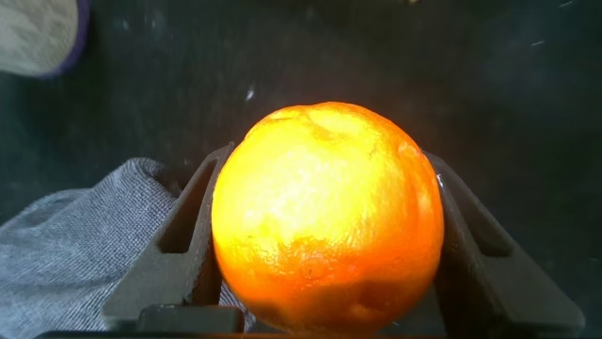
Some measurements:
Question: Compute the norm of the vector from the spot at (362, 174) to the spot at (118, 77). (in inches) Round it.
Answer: 6 in

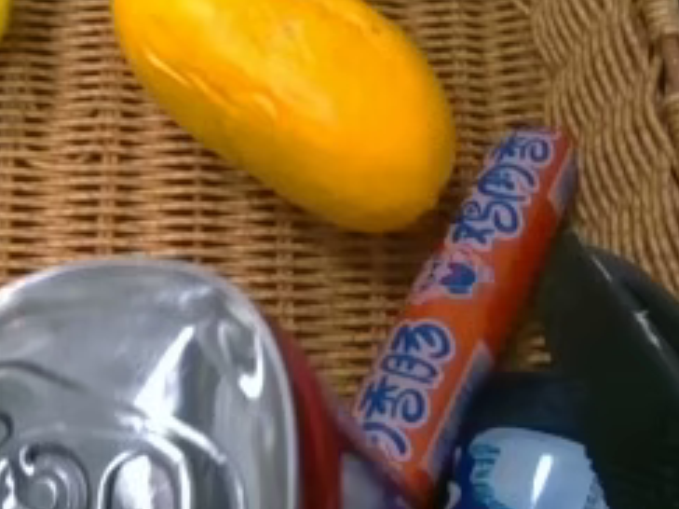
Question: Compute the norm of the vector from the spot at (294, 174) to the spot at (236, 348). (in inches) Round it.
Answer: 6 in

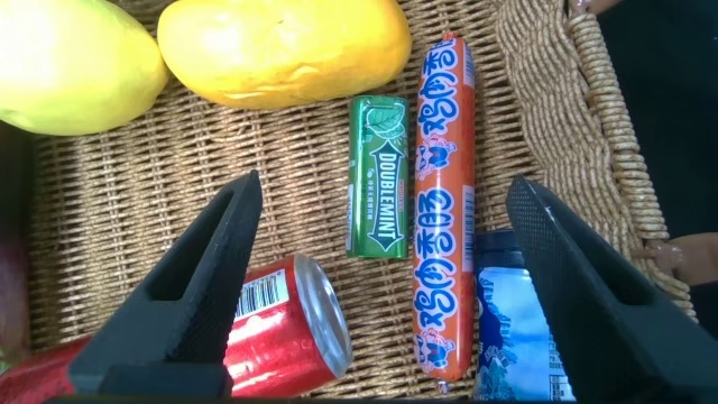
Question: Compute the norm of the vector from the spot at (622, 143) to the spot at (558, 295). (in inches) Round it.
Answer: 3 in

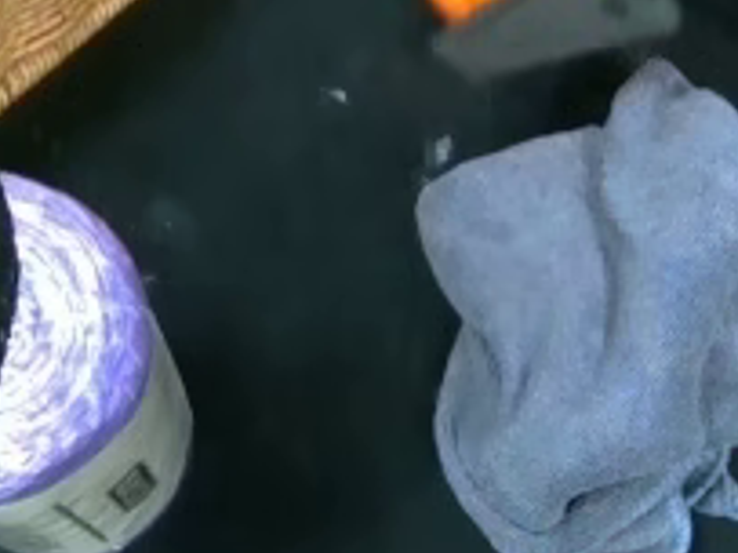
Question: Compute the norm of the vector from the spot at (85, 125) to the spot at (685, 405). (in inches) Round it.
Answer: 7 in

